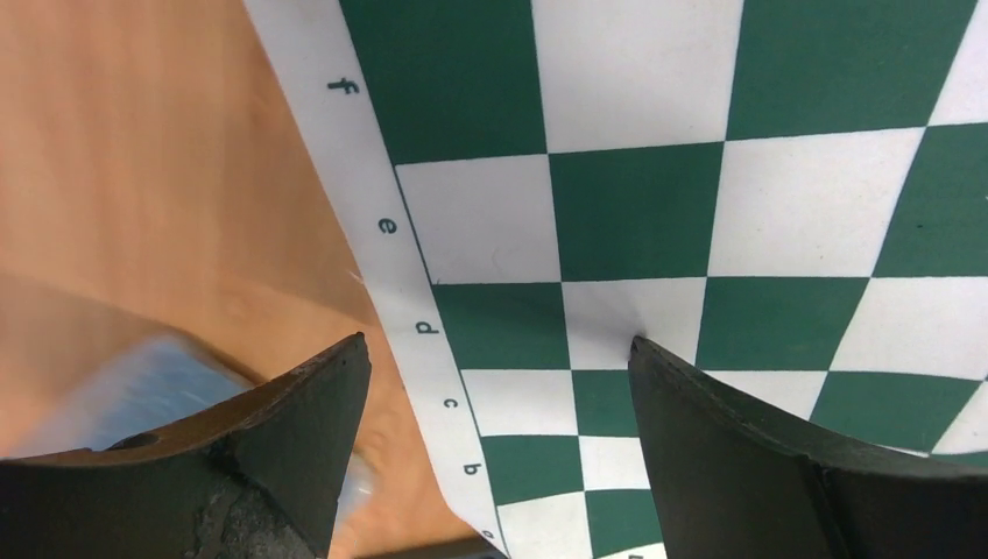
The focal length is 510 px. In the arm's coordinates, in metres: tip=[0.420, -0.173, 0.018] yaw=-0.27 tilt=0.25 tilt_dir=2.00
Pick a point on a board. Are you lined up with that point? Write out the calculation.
Board: at (680, 171)
Where the gripper would land: (500, 335)
Offset right in the picture ~ 0.040 m
Offset up in the picture ~ 0.058 m
Picture right, in the arm's axes = (cos(yaw), sin(yaw)) = (cos(-0.27), sin(-0.27)) = (0.964, -0.267)
Picture up, in the arm's axes = (-sin(yaw), cos(yaw)) = (0.267, 0.964)
Move = offset right * picture right + offset up * picture up = 0.040 * (0.964, -0.267) + 0.058 * (0.267, 0.964) = (0.054, 0.045) m
New position = tip + move = (0.420, -0.173) + (0.054, 0.045) = (0.474, -0.128) m
Distance to move = sqrt(0.054**2 + 0.045**2) = 0.070 m
Lined up (within 0.02 m)? 0.070 >= 0.02, so no
